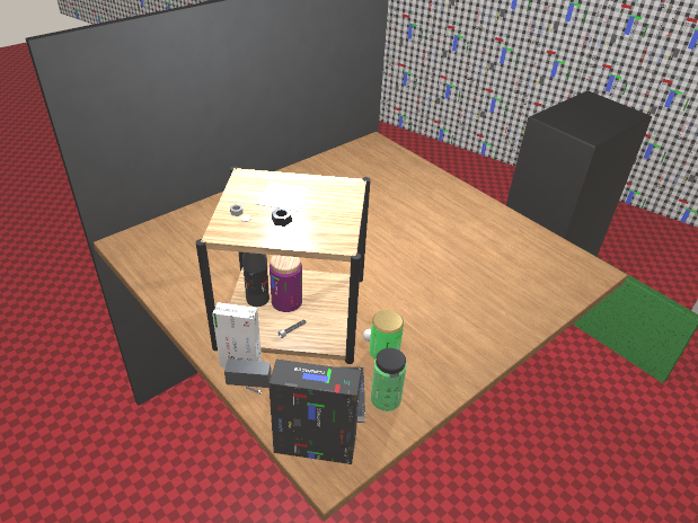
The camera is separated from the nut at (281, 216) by 1.30 m.
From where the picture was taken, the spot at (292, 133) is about 2.05 m away.
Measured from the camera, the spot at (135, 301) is 1.97 m away.
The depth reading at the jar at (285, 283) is 1.47 m.
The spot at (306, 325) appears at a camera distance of 1.51 m.
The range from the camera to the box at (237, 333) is 1.33 m.
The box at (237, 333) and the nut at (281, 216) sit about 0.27 m from each other.
